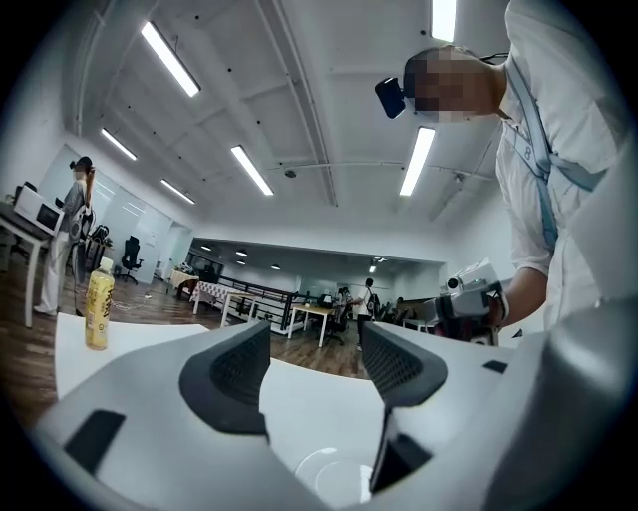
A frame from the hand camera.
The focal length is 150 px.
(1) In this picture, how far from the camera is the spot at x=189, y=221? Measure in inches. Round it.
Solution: ~168 inches
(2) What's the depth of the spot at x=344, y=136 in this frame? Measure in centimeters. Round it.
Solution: ~203 centimeters
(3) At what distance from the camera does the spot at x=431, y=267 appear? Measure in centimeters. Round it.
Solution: ~369 centimeters
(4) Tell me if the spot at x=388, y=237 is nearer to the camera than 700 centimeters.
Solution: yes
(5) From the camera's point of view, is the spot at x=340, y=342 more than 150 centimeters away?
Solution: yes
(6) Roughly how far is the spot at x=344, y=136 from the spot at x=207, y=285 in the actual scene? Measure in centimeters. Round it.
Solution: ~366 centimeters
